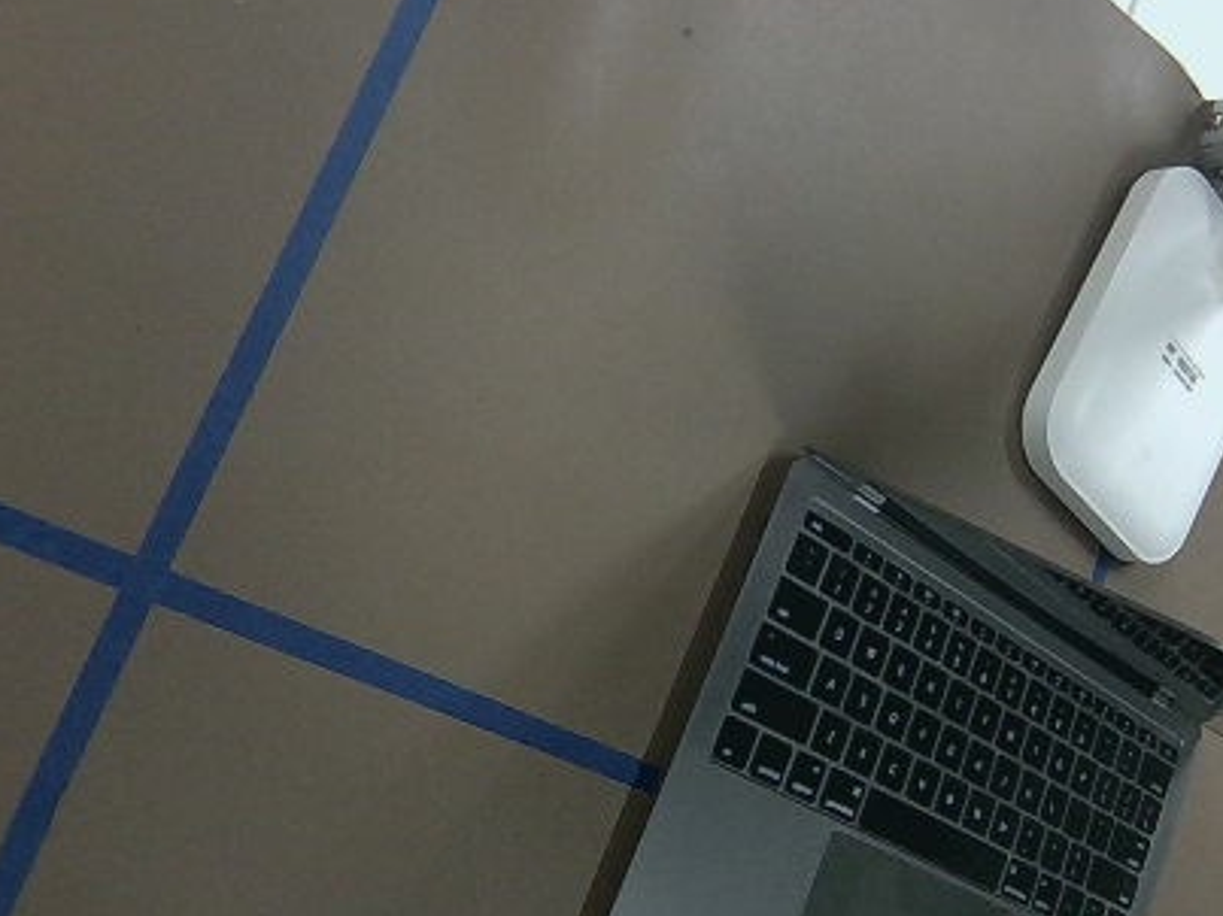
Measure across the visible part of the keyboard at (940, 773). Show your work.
Actual span ≈ 10.1 cm
Opposite edges: (905, 849), (1006, 635)
Span in the image = √((1006 - 905)² + (849 - 635)²) = 237 px
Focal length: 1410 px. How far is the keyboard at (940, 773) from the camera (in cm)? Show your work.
Depth = focal length · actual span / span in the image = 1410 · 10.1 / 237 = 60.1 cm
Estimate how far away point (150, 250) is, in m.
0.391
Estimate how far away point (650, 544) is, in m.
0.500
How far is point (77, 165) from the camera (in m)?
0.379
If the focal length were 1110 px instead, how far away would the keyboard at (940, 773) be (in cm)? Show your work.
Depth = focal length · actual span / span in the image = 1110 · 10.1 / 237 = 47.3 cm
